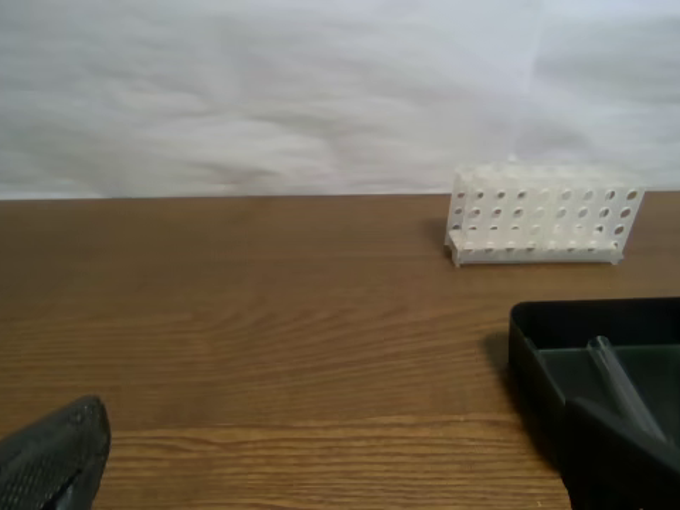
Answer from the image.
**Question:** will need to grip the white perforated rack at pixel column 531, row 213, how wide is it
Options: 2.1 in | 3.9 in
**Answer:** 3.9 in

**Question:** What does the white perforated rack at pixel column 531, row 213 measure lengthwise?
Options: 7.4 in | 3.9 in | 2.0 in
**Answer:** 7.4 in

